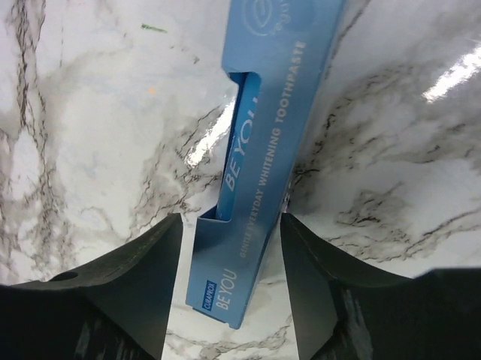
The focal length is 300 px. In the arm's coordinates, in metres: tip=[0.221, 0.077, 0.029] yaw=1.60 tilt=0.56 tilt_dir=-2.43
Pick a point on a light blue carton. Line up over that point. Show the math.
Light blue carton: pixel (279, 40)
Going straight down, the gripper lands at: (230, 220)
Offset right in the picture ≈ 0.024 m
Offset up in the picture ≈ 0.082 m
Picture right, in the arm's axes = (cos(yaw), sin(yaw)) = (cos(1.60), sin(1.60)) = (-0.029, 1.000)
Picture up, in the arm's axes = (-sin(yaw), cos(yaw)) = (-1.000, -0.029)
Move = offset right * picture right + offset up * picture up = 0.024 * (-0.029, 1.000) + 0.082 * (-1.000, -0.029) = (-0.083, 0.022) m
New position = tip + move = (0.221, 0.077) + (-0.083, 0.022) = (0.138, 0.099) m
Length of the move = sqrt((-0.083)^2 + 0.022^2) = 0.086 m
Lined up to begin with (within 0.02 m)? 0.086 >= 0.02, so no
